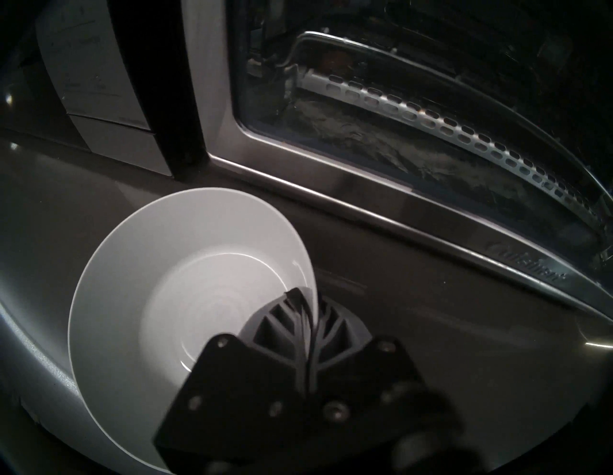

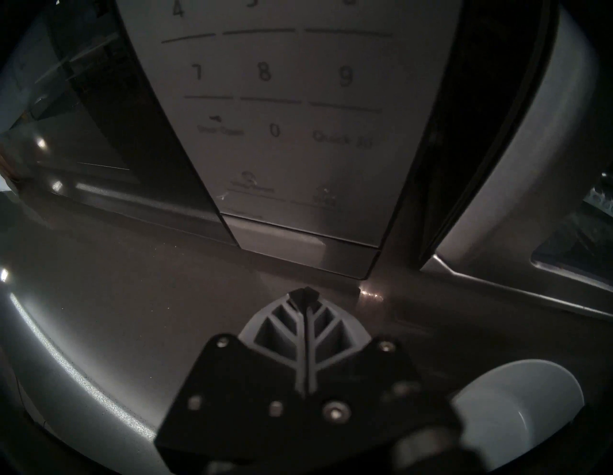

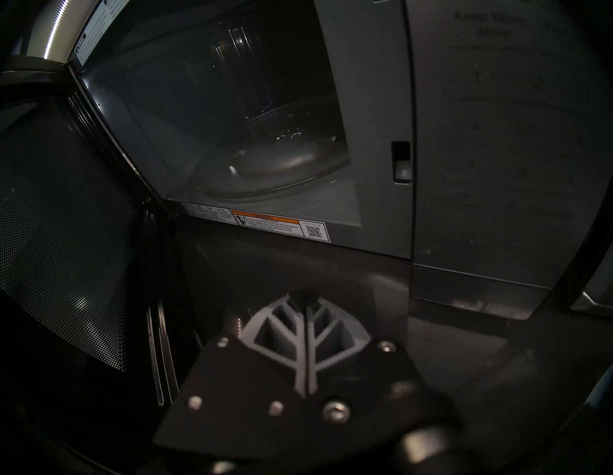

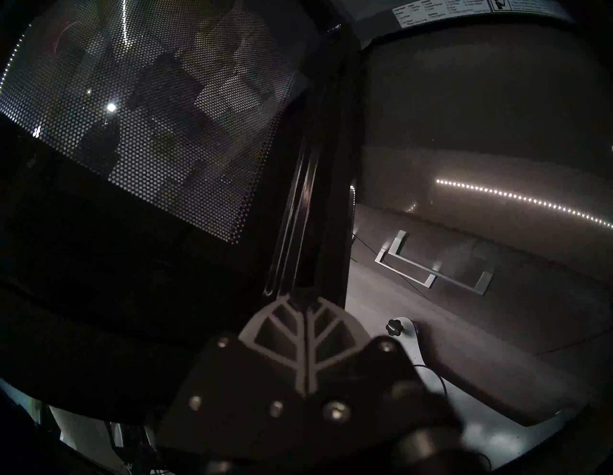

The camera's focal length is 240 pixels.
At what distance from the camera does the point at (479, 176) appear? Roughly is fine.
5 in.
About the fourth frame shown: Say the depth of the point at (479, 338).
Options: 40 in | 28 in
28 in
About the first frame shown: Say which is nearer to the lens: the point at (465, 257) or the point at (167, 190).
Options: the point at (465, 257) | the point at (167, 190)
the point at (465, 257)
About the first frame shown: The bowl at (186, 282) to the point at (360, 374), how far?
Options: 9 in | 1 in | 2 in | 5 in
5 in
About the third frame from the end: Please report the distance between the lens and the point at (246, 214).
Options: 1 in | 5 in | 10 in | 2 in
5 in
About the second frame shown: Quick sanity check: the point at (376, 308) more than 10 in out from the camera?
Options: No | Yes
No
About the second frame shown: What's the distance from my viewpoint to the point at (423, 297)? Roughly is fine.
6 in.
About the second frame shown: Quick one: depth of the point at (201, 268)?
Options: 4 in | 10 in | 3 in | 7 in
7 in
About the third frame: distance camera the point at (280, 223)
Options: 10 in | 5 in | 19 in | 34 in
10 in
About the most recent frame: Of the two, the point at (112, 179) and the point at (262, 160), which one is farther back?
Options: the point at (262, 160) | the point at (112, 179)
the point at (262, 160)
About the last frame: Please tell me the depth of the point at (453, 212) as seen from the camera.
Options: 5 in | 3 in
5 in
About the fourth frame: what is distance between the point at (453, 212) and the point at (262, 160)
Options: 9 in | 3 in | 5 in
5 in
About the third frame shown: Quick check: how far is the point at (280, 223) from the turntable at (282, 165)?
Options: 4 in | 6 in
4 in
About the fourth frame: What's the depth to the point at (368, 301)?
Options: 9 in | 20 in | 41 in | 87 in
41 in
